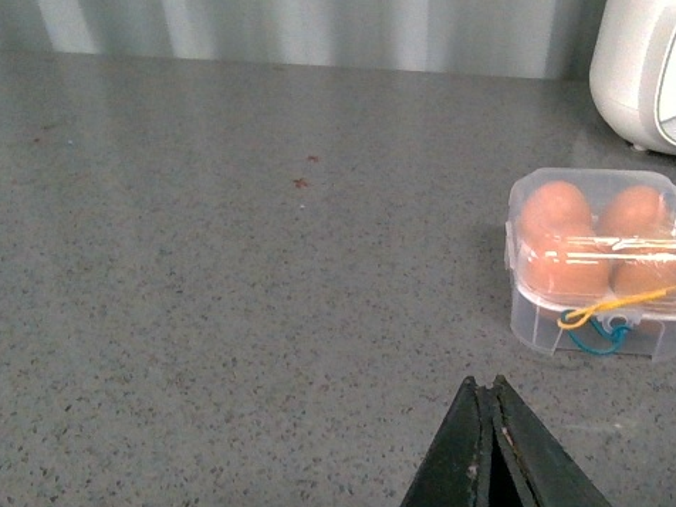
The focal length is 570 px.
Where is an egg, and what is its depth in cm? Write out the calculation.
Location: (639, 212)
Opposite edges: (603, 212), (668, 209)
Apparent span = √((668 - 603)² + (212 - 209)²) = 65 px
Actual span ≈ 3.4 cm
Distance = focal length · actual span / apparent span = 570 · 3.4 / 65 = 29.8 cm
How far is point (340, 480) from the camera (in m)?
0.230
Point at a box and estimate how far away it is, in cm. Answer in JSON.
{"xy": [611, 256], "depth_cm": 27.8}
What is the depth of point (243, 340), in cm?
29.5
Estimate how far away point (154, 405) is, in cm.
25.7
